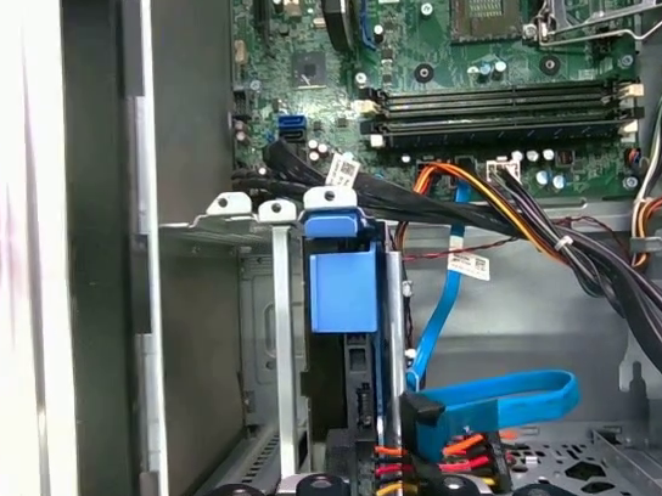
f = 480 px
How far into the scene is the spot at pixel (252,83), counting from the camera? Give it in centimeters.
~31.2 centimeters
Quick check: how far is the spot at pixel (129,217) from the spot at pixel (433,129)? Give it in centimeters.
~19.4 centimeters
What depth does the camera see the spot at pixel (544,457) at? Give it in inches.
~10.6 inches
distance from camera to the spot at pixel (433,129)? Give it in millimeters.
~290 millimeters
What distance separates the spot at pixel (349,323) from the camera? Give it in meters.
~0.159 meters
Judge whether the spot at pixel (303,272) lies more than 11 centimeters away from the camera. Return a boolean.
True
